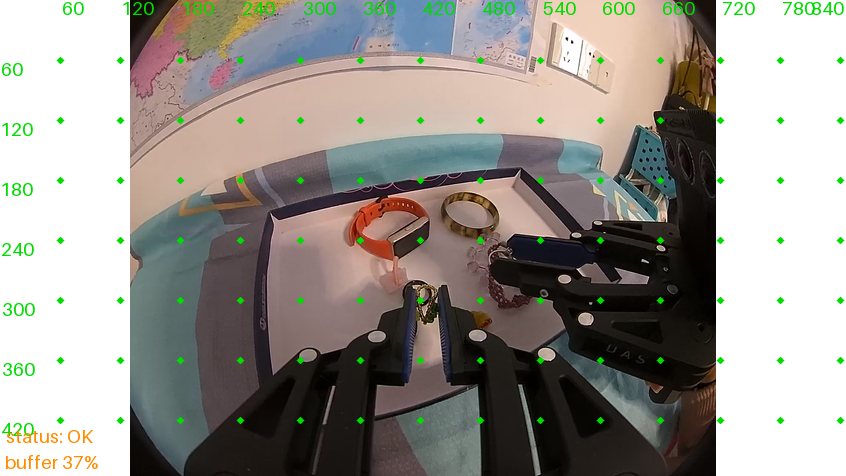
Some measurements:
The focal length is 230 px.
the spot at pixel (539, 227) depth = 0.234m
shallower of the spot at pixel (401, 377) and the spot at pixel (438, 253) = the spot at pixel (401, 377)
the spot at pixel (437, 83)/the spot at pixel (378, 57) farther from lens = the spot at pixel (437, 83)
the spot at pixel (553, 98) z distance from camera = 0.301m
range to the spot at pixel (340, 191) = 0.264m
